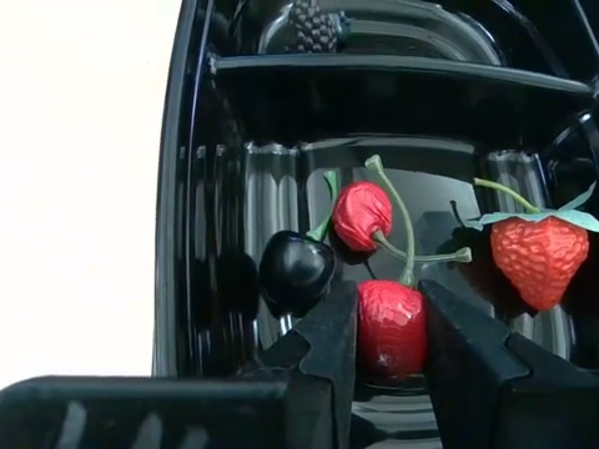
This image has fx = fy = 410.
Q1. Depth of the surface at (95, 20) from the viewer?
A1. 185 mm

Q2. From where this photo was taken, how far away is the surface at (417, 28)?
A2. 181 mm

Q3. Estimate the distance that separates the surface at (95, 20) and the surface at (64, 129).
A3. 56 mm

Q4. Is the surface at (538, 276) less than 200 mm out from the lens?
A4. yes

Q5. how far away is the surface at (145, 237) from the camera in this shot
A5. 151 mm

